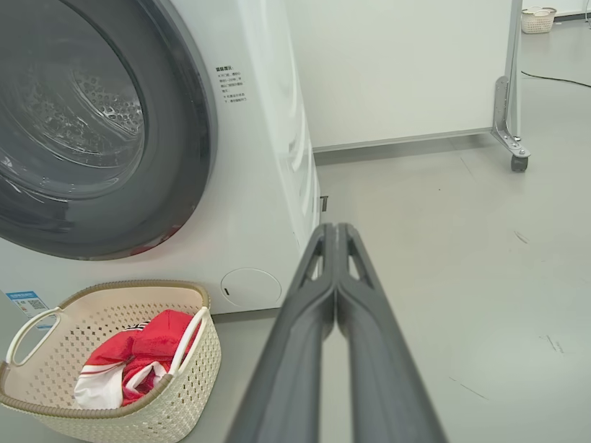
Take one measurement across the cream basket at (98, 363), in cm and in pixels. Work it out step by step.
True size ≈ 33.3 cm
Edges: (0, 363), (219, 363)
Size in pixels = 219 - 0 = 219 px
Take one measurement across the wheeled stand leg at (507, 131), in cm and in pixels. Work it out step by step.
True size ≈ 26.2 cm
Edges: (495, 89), (519, 172)
Size in pixels = sqrt((519 - 495)^2 + (172 - 89)^2) = 86 px
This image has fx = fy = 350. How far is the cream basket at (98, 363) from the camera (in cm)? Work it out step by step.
Distance from the camera = focal length * true size / size in pixels = 350 * 33.3 / 219 = 53.2 cm
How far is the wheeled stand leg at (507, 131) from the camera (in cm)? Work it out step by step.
Distance from the camera = focal length * true size / size in pixels = 350 * 26.2 / 86 = 106.6 cm
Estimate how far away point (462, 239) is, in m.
0.838
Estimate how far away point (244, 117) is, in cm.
48.9
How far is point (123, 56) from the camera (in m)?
0.421
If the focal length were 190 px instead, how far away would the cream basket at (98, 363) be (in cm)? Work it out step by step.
Distance from the camera = focal length * true size / size in pixels = 190 * 33.3 / 219 = 28.9 cm
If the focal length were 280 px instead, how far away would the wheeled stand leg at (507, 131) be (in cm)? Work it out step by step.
Distance from the camera = focal length * true size / size in pixels = 280 * 26.2 / 86 = 85.3 cm
